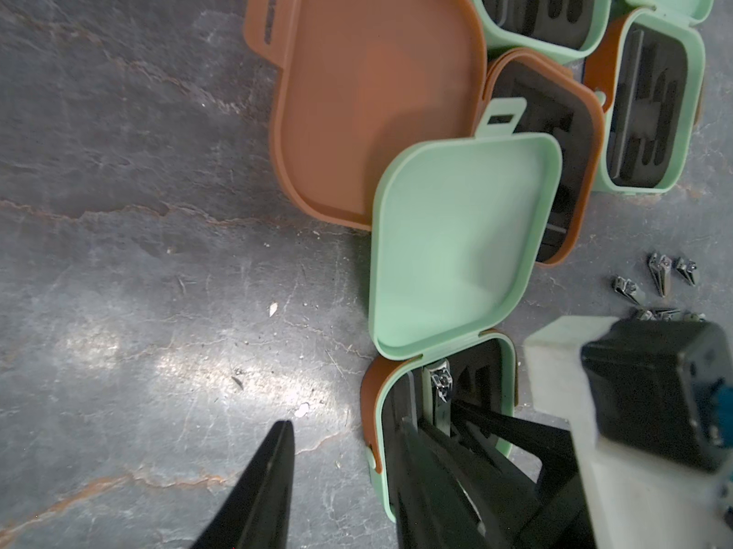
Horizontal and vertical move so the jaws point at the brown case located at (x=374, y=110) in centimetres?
right: 1.4, up: 8.5
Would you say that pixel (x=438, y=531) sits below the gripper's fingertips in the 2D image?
yes
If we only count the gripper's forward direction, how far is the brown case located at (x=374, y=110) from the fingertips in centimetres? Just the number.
8.2
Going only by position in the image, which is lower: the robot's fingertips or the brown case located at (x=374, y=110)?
the robot's fingertips
